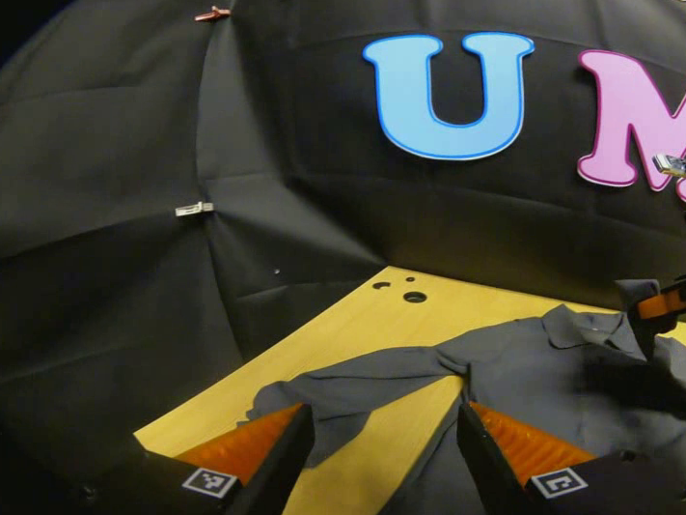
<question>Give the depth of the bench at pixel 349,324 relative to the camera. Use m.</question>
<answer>The depth is 0.594 meters.</answer>
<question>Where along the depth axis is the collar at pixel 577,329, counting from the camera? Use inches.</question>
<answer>Looks like 18.2 inches.</answer>
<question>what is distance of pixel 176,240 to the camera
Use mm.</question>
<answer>About 680 millimeters.</answer>
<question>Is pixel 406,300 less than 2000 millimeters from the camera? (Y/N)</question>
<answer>Y</answer>
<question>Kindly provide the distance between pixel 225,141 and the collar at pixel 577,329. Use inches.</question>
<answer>approx 37.1 inches</answer>
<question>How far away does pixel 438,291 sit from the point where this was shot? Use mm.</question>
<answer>I'd estimate 694 millimeters.</answer>
